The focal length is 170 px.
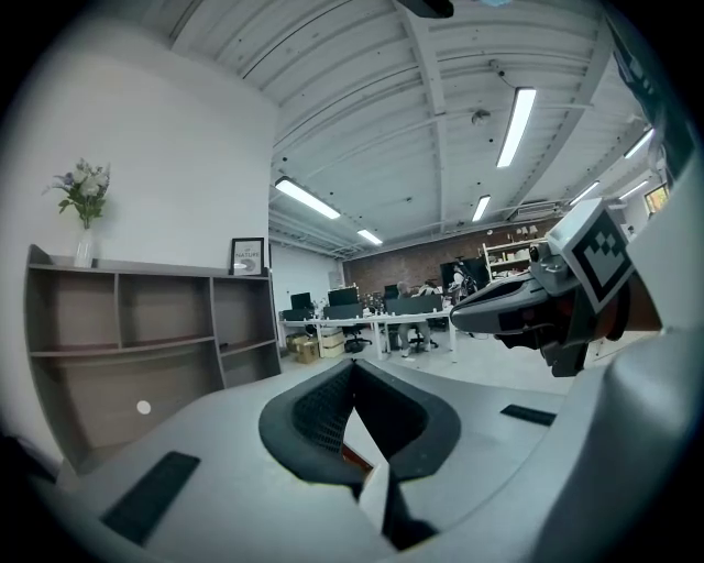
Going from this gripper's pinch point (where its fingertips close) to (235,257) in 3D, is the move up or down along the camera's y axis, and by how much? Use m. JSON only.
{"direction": "up", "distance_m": 0.156}

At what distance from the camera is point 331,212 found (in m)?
2.50

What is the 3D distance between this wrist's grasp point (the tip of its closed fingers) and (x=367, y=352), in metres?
3.42

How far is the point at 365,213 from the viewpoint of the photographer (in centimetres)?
363.4

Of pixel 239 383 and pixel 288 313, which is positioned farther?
pixel 288 313

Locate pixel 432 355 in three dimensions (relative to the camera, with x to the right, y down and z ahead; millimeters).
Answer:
(1379, 1275, 2484)

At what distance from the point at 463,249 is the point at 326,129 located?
488.2 cm

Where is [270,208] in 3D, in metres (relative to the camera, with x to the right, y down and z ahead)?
(-1.374, -1.226, 2.558)

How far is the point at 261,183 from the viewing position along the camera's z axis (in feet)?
2.88

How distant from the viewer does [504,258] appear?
3569mm

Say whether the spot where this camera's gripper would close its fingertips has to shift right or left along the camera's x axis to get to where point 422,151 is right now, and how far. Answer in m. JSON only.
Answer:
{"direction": "right", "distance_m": 1.000}

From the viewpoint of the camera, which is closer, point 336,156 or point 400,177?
point 336,156

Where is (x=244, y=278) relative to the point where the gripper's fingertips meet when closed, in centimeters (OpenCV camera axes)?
(-44.5, -5.8, 51.2)

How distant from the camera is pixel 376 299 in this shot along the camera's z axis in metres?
2.93

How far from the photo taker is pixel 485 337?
2644 millimetres

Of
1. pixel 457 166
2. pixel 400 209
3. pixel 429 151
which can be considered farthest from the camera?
pixel 400 209

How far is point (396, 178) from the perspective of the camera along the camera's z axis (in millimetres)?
2482

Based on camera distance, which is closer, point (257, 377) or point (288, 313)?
point (257, 377)

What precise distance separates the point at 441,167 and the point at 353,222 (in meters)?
2.33

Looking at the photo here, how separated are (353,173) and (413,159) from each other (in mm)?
908

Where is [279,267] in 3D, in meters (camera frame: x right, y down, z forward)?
(-1.811, -0.312, 4.077)

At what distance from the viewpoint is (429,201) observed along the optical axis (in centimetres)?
329.6

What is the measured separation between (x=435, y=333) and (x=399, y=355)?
143.9cm

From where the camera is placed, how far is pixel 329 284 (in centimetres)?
560.9

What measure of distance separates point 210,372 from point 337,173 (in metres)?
2.64

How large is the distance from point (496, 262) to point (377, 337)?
3.89 metres

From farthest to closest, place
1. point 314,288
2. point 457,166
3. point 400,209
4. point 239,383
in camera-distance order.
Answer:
point 314,288 → point 400,209 → point 457,166 → point 239,383
